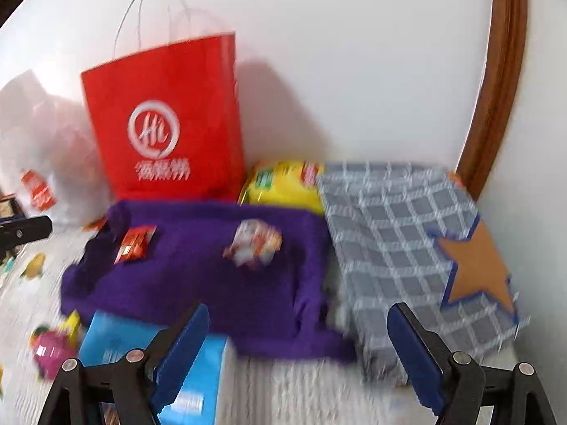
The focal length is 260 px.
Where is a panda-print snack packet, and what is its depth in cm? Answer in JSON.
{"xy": [254, 242], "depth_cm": 27.0}
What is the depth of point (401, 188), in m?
0.379
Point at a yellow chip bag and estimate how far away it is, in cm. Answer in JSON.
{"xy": [281, 182], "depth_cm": 38.3}
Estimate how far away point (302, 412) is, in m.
0.196
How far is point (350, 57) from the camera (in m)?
0.324
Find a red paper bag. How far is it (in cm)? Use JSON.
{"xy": [165, 120], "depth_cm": 27.5}
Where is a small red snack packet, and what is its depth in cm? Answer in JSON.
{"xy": [135, 243], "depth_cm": 30.0}
